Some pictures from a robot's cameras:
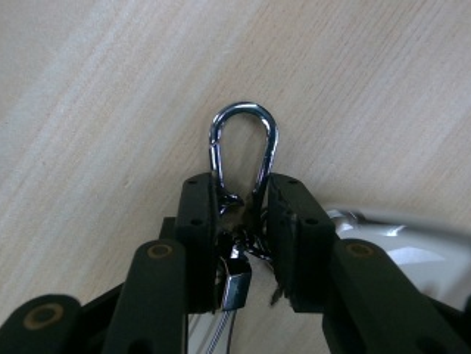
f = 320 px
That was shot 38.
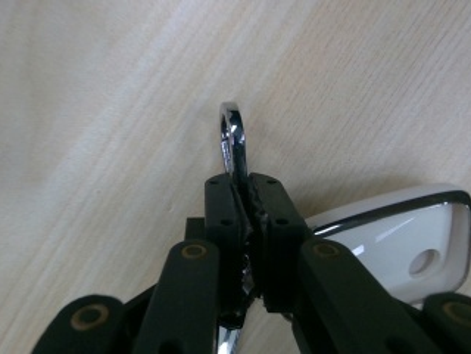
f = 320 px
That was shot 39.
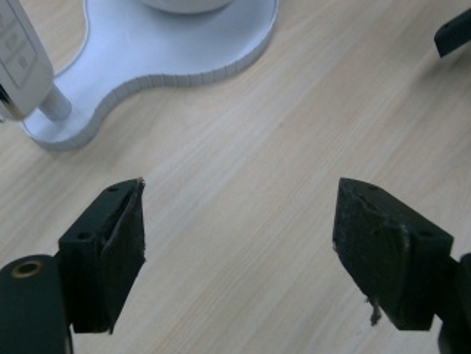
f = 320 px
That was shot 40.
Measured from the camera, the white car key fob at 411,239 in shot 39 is ten centimetres away.
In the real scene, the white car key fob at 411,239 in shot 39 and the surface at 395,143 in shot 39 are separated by four centimetres, point to point.
